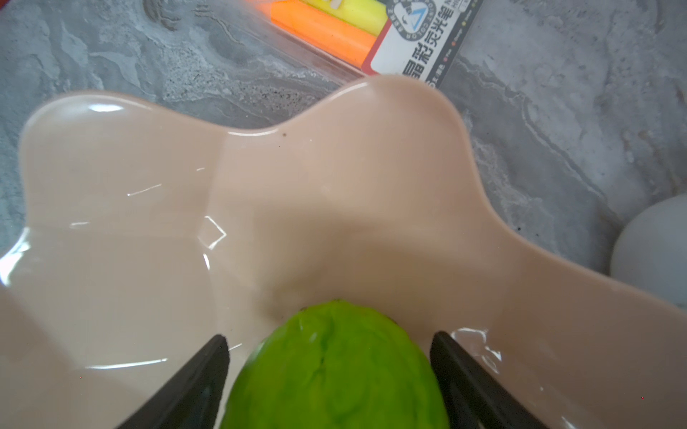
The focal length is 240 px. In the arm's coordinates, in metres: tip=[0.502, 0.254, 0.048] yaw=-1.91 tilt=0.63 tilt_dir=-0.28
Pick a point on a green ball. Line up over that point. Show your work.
Green ball: pixel (340, 370)
Where the gripper would land: (324, 346)
Error right in the image: about 0.006 m
Error up in the image: about 0.005 m, ignoring height (the point only appears below the landing spot because of the viewpoint)
Image right, in the arm's axes = (cos(yaw), sin(yaw)) = (cos(-1.91), sin(-1.91)) = (-0.333, -0.943)
Image up, in the arm's axes = (-sin(yaw), cos(yaw)) = (0.943, -0.333)
Move = error right * image right + error up * image up = 0.006 * (-0.333, -0.943) + 0.005 * (0.943, -0.333) = (0.003, -0.007) m
Goal = tip + move = (0.502, 0.254) + (0.003, -0.007) = (0.505, 0.247) m
Length of the move = sqrt(0.003^2 + (-0.007)^2) = 0.008 m
Lined up before moving (within 0.02 m)? 0.008 < 0.02, so yes
